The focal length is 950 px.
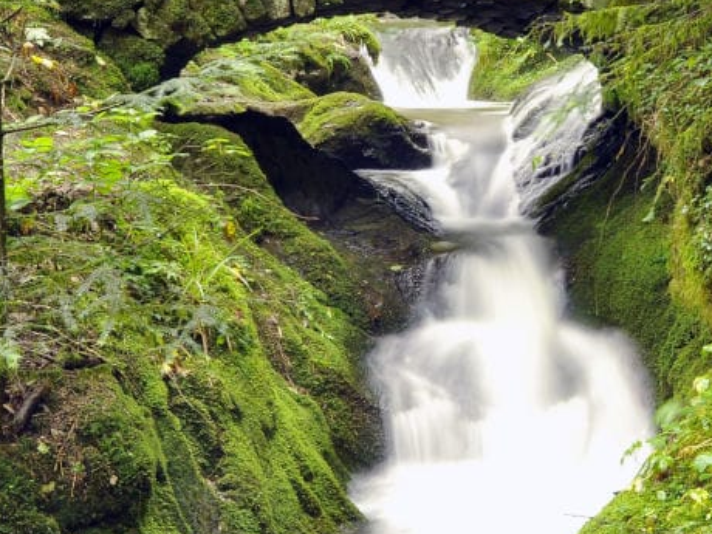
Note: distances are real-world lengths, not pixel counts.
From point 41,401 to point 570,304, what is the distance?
17.1 feet

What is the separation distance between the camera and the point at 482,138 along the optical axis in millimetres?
12004

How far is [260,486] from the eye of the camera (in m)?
5.56

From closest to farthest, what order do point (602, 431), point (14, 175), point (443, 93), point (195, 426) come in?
point (14, 175)
point (195, 426)
point (602, 431)
point (443, 93)

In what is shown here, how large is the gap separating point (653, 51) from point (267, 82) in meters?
7.05

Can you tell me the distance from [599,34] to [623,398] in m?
2.85

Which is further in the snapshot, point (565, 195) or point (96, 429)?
point (565, 195)

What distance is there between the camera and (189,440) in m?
5.34

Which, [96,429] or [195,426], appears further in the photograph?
[195,426]

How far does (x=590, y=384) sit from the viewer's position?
296 inches

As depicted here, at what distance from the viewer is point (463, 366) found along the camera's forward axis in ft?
26.0

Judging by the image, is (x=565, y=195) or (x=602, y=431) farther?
(x=565, y=195)

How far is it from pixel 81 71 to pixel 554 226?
466 centimetres

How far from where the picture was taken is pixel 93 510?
443 cm

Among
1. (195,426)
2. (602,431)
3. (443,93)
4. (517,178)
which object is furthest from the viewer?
(443,93)

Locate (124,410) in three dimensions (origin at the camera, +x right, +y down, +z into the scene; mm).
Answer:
(-1084, 682, 4680)

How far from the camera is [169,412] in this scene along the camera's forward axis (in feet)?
17.2

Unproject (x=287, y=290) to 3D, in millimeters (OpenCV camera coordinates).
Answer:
(-535, 184, 7794)

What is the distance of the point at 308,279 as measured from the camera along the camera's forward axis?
27.3 feet

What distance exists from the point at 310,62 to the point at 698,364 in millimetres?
8996

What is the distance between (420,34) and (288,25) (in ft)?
34.0

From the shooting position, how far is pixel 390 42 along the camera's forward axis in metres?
18.5

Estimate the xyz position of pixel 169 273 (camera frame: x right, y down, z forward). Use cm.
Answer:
(-100, 3, 530)
